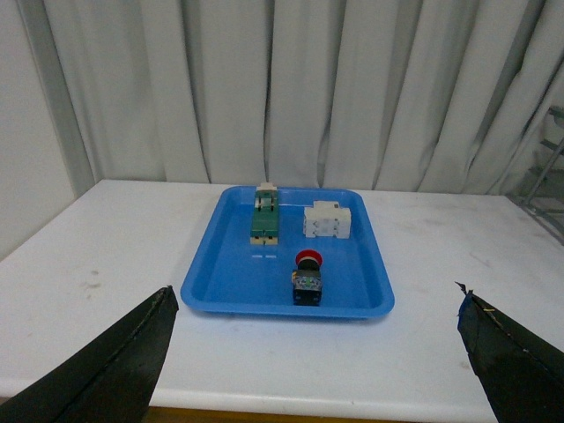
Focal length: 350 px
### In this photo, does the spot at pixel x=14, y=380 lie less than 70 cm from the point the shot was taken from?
yes

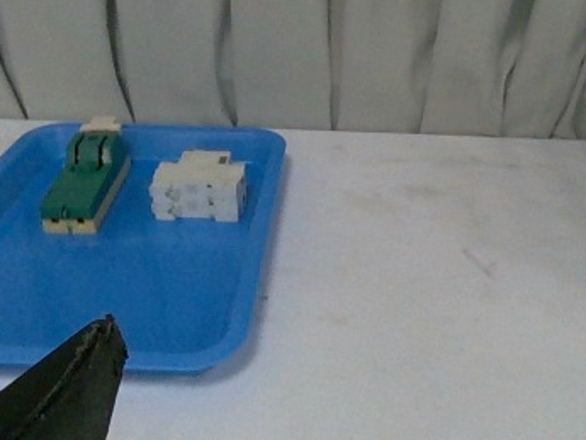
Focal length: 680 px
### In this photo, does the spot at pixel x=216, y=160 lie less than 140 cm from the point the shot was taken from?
yes

